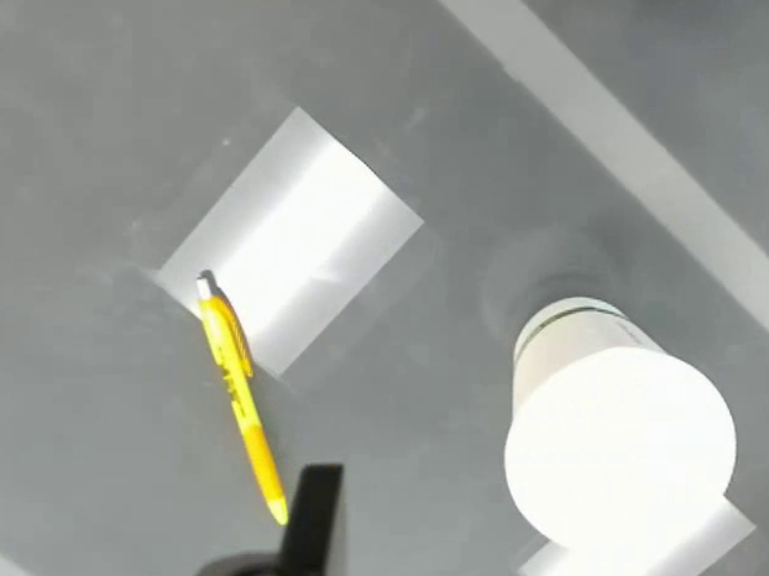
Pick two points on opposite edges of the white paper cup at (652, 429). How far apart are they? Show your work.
True size ≈ 8.8 cm
Endpoints: (513, 416), (736, 438)
Size in pixels = √((736 - 513)² + (438 - 416)²) = 224 px
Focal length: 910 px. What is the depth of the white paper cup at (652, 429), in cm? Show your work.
Distance = focal length × true size / size in pixels = 910 × 8.8 / 224 = 35.8 cm
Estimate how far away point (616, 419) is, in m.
0.349
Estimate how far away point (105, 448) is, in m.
0.477
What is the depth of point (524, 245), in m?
0.433
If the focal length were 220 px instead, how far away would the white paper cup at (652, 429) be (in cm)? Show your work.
Distance = focal length × true size / size in pixels = 220 × 8.8 / 224 = 8.6 cm
